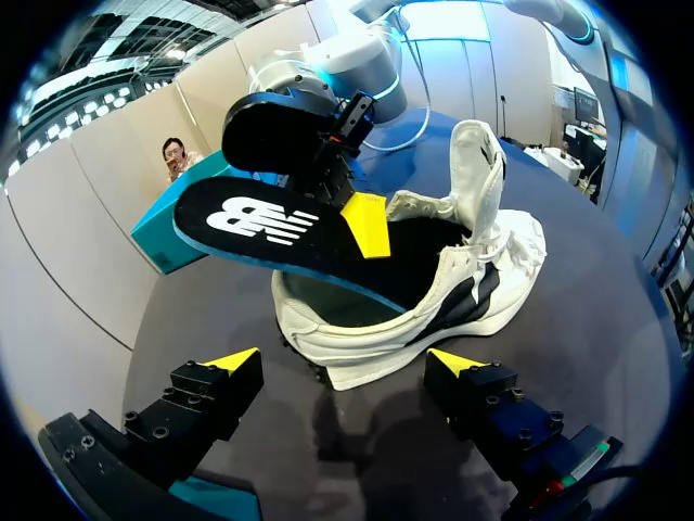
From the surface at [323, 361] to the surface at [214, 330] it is 21cm.
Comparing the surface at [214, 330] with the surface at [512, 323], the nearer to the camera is the surface at [512, 323].
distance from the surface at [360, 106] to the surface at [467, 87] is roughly 234cm
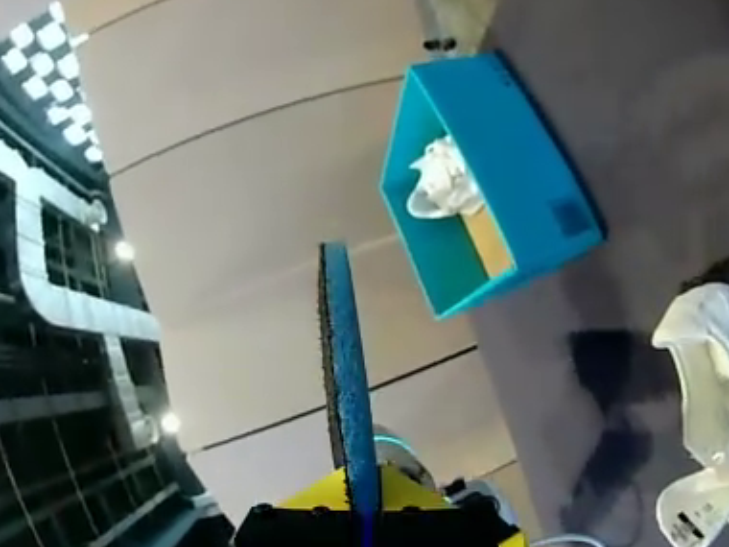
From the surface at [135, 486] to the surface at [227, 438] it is 577cm.
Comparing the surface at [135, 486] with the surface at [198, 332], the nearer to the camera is the surface at [198, 332].
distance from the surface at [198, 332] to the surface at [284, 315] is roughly 43cm
